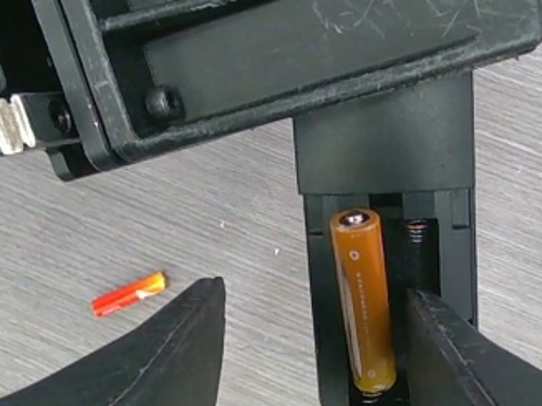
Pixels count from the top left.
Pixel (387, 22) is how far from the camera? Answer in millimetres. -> about 120 millimeters
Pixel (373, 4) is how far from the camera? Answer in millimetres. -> about 119 millimeters
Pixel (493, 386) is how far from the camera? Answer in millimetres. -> about 86 millimeters
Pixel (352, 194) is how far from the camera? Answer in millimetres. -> about 136 millimeters
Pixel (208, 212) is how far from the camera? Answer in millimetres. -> about 374 millimeters
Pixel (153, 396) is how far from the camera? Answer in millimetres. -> about 92 millimeters
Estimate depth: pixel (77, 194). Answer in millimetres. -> about 382 millimeters
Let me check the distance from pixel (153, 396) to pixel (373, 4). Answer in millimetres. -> about 78 millimeters
